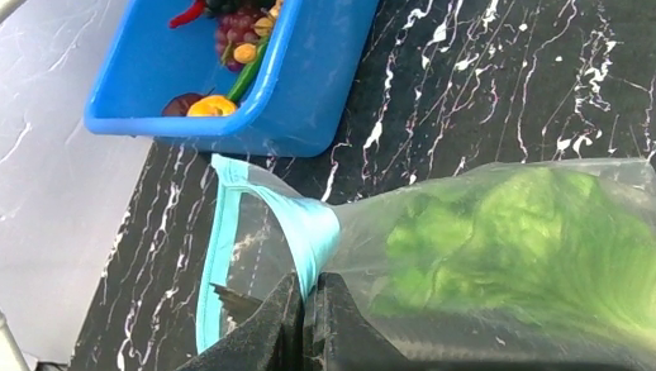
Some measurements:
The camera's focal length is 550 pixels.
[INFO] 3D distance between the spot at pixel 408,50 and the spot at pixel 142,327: 42.4 centimeters
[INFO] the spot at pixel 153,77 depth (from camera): 67.0 centimeters
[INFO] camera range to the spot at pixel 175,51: 68.7 centimeters
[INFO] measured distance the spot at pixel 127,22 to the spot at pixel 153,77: 6.7 centimeters
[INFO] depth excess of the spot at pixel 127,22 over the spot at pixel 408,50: 12.1 centimeters
